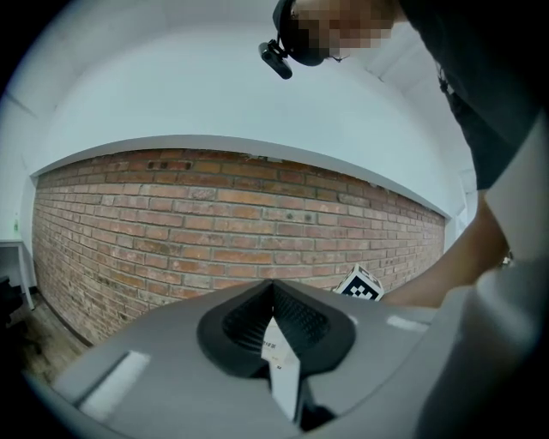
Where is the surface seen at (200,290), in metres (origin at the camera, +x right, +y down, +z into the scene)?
(-0.286, 0.278, 0.426)

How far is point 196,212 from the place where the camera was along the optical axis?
0.45 m

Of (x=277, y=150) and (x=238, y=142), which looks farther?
(x=277, y=150)

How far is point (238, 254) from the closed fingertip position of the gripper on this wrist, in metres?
0.40

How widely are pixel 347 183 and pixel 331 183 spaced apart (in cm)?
10.7

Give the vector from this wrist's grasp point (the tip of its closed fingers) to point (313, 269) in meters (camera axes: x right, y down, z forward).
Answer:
(0.162, 0.167, 0.417)

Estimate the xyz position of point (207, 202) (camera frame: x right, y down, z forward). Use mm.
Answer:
(-256, -62, 461)

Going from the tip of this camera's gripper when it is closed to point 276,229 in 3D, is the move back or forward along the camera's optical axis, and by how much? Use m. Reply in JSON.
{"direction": "forward", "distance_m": 0.398}

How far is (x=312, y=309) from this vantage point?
6.1 centimetres

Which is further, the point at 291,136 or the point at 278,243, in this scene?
the point at 278,243

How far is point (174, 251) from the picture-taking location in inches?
16.44

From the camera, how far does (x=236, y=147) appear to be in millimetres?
414

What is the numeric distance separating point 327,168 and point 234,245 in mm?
499

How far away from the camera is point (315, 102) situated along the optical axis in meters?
0.44

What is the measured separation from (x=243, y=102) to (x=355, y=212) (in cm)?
69.5

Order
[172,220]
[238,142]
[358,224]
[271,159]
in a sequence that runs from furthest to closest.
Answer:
[358,224]
[271,159]
[172,220]
[238,142]

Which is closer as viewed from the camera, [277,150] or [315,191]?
[277,150]

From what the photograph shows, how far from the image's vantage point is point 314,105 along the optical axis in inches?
17.07

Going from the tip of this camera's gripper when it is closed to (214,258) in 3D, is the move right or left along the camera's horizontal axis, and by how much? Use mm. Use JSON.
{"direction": "left", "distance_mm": 230}

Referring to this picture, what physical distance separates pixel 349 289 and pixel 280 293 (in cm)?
15.9

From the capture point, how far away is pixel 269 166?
20.46 inches

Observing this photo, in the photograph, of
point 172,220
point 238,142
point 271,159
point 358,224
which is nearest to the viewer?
point 238,142

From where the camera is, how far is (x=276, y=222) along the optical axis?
511 mm

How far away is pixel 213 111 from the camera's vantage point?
1.126 feet

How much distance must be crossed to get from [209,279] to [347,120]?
911mm

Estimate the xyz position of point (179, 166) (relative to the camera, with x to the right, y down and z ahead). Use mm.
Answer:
(-386, -214, 440)

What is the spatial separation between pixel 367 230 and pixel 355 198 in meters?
0.19
